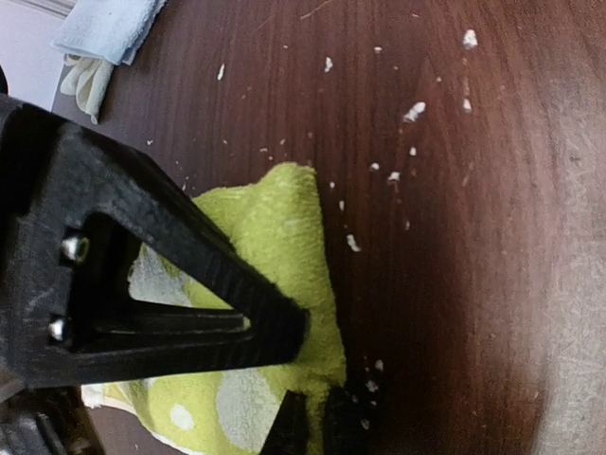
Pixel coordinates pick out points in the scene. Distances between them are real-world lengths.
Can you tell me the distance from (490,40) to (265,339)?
0.116 m

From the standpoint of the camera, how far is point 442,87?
87 mm

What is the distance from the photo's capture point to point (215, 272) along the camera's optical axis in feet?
0.253

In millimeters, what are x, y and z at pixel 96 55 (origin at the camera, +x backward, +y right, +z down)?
(-198, -183, -154)

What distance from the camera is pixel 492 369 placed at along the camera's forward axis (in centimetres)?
7.6

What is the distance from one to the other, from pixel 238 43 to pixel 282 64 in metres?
0.039

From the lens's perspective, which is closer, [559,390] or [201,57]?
[559,390]

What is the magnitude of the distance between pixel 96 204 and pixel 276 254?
5.1 centimetres

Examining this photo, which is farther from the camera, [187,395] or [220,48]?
[220,48]

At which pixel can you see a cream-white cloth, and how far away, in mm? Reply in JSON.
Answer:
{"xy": [85, 81], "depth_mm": 237}

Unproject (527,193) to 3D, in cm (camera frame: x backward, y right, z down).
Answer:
(-7.3, 6.0, -1.2)

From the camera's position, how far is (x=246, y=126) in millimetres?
130

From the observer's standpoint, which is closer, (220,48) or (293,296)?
(293,296)

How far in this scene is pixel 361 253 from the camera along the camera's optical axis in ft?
0.327

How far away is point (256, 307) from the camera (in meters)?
0.084

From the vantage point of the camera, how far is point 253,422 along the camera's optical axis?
103 millimetres

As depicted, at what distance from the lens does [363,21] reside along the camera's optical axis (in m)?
0.102
